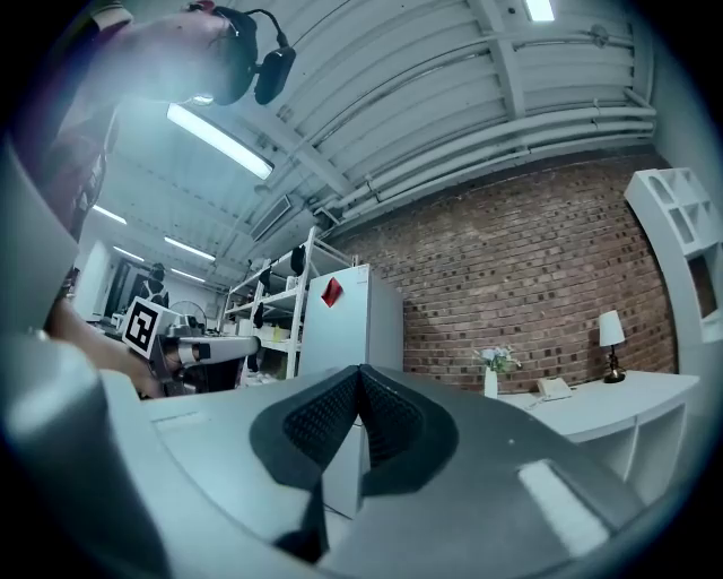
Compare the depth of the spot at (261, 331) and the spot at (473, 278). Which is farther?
the spot at (261, 331)

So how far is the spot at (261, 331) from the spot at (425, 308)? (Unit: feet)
roughly 4.9ft

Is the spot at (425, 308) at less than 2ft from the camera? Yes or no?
no

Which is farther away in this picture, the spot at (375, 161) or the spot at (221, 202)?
the spot at (221, 202)

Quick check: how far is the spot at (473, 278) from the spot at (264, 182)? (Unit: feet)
roughly 6.8ft

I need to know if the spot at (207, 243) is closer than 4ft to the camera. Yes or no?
no

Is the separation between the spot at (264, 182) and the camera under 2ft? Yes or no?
no

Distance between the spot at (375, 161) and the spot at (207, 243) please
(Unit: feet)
roughly 12.8ft

